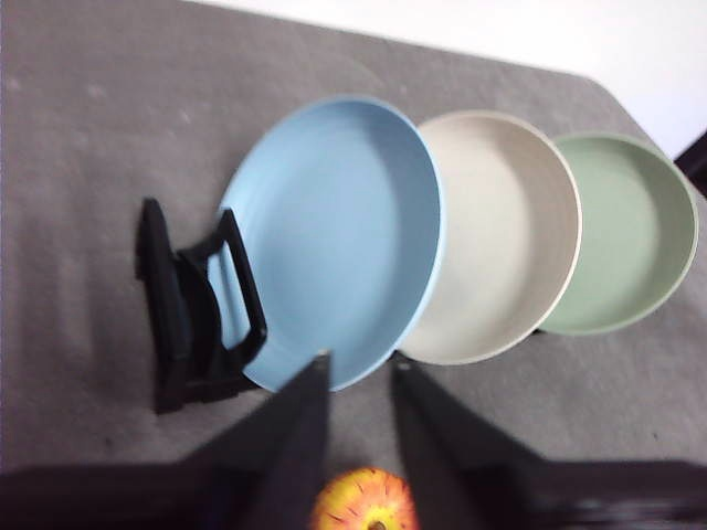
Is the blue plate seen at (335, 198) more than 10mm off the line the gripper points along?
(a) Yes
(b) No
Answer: (a)
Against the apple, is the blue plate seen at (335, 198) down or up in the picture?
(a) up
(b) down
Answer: (a)
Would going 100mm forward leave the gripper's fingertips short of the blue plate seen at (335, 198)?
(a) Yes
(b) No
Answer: (a)
